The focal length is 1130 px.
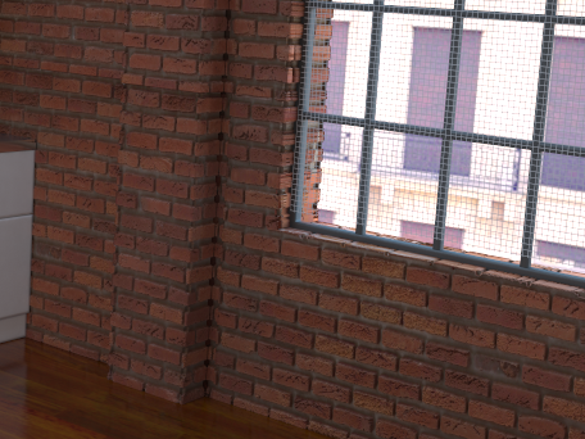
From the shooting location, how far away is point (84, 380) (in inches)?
173

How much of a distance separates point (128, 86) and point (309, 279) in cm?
101

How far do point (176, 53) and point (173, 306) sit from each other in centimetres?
94

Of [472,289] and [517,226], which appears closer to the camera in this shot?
[472,289]

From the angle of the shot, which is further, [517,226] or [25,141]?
[517,226]

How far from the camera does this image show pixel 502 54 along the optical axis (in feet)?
23.3

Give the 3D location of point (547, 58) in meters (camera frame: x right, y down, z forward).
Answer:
(0.78, -0.50, 3.48)

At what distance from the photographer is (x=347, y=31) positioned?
7.52 m

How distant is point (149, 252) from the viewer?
13.9 feet

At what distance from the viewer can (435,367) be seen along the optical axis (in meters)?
3.74

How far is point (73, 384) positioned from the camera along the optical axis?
4.35m

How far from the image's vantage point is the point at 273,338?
413 centimetres

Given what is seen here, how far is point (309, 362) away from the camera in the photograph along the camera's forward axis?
13.2ft

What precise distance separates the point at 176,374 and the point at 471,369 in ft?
3.80

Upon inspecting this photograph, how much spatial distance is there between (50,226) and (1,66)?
0.73m

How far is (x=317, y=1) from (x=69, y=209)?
1458 millimetres

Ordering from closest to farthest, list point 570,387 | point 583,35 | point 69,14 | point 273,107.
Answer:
point 570,387, point 273,107, point 69,14, point 583,35

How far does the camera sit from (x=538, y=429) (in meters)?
3.55

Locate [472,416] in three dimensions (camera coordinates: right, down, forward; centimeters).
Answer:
(58, 63, 368)

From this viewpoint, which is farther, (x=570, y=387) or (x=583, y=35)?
(x=583, y=35)

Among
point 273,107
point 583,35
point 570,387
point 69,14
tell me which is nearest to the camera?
point 570,387

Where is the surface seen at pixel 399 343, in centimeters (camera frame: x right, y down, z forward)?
(36, 41, 381)

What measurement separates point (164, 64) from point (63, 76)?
71cm
